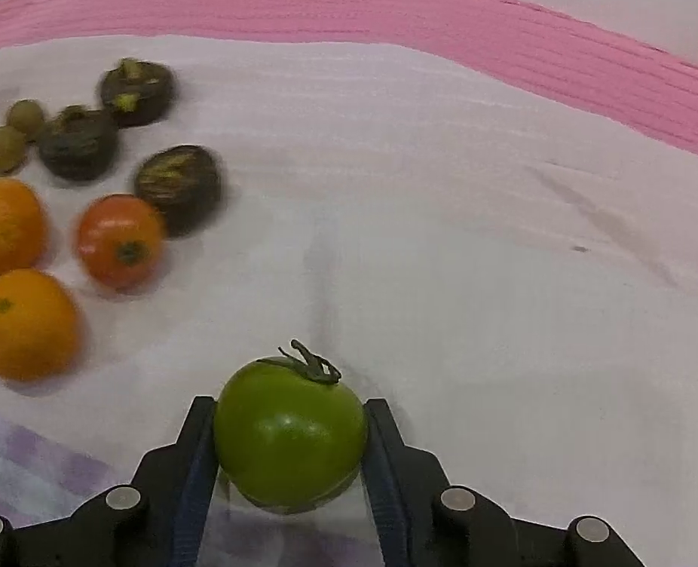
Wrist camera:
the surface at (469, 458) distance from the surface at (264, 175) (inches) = 5
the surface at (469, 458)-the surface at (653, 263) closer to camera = surface at (469, 458)
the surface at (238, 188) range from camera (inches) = 7
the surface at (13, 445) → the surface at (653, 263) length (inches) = 10
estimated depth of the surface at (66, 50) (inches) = 10
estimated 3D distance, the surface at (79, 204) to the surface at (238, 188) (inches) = 3
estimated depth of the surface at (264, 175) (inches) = 7
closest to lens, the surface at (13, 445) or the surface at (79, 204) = surface at (13, 445)
